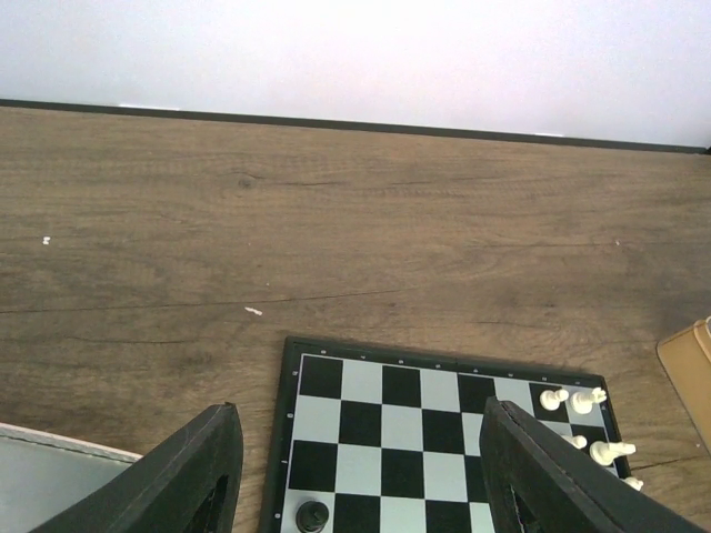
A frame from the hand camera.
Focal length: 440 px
### is the black pawn at column 312, row 515 on the gripper's right side
No

### Along the approach direction, how far must the gripper still advance to reach the black pawn at column 312, row 515 (m)?
Roughly 0.113m

### Give me the fingertip distance to the white chessmen at column 581, row 400. [m]
Roughly 0.330m

### Looking at the wrist feed, should the fingers be moved up or down to point at the black pawn at column 312, row 515?
Down

### How far laterally do the gripper fingers have to travel to be aligned with the tan tray at column 684, row 352 (m)?
Right by 0.306m

### Give the distance from the end effector fingertips to the board at column 379, row 424. [m]
Roughly 0.240m

### Along the gripper's pointing direction, would the tan tray at column 684, row 352 lie beyond a 0.1m advance?
Yes

